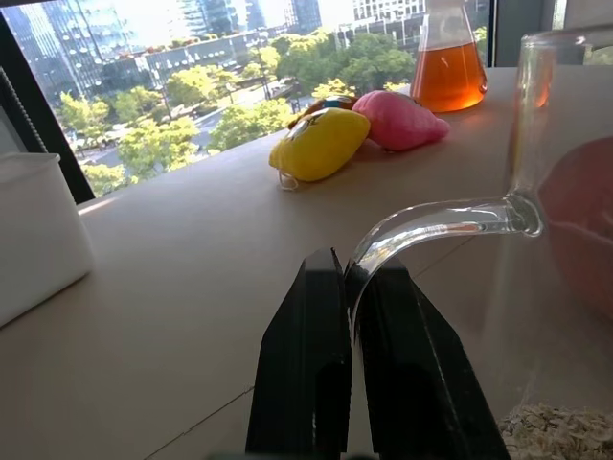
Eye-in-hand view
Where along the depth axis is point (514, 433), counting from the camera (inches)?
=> 5 inches
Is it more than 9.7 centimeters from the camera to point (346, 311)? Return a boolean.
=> false
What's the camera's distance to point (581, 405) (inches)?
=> 5 inches
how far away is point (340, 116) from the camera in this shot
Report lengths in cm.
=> 35 centimeters
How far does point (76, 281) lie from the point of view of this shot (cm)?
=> 29 centimeters
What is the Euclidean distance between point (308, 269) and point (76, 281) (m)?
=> 0.27 meters
